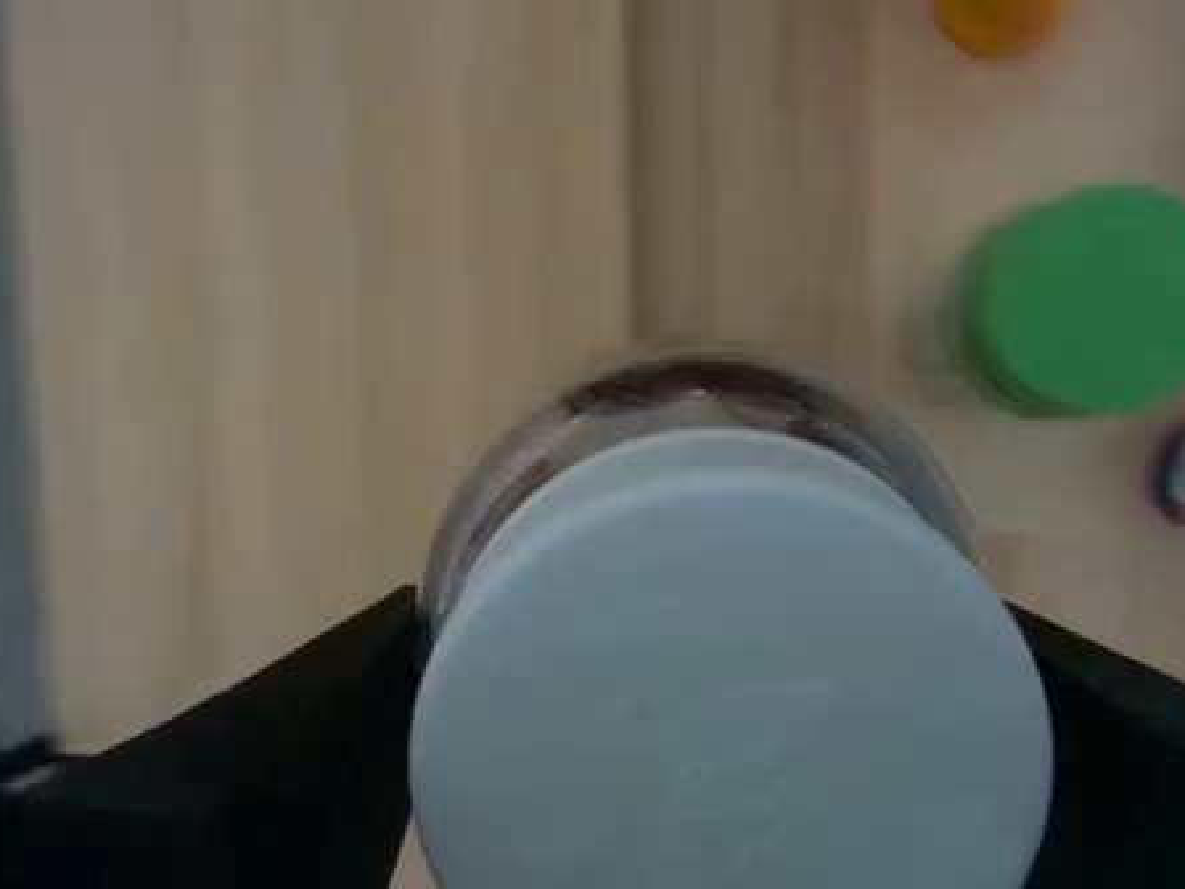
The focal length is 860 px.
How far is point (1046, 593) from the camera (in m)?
0.259
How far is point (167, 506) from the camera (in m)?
0.260
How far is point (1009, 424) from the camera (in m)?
0.256
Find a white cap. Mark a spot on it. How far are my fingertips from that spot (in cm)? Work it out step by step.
Where the fingertips would meet: pixel (701, 634), depth ≈ 11.0 cm
White cap: pixel (731, 736), depth ≈ 6.8 cm
Ahead = object depth - fingertip depth = 6.8 - 11.0 = -4.2 cm
Right of the fingertips ≈ -0.1 cm
Down from the fingertips ≈ 0.1 cm
Total distance = √(ahead² + right² + down²) = √((-4.2)² + (-0.1)² + 0.1²) = 4.2 cm
